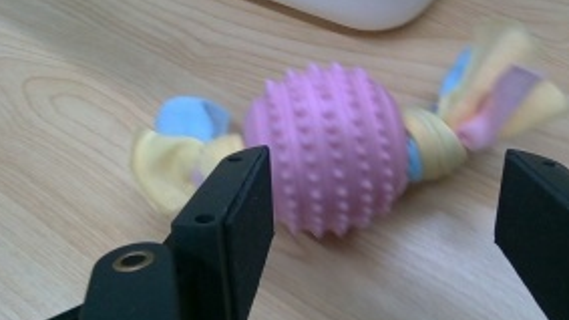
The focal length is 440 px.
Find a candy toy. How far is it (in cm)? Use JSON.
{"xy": [354, 147], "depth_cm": 13.4}
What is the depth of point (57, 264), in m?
0.165
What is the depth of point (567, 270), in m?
0.076
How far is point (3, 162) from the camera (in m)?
0.191
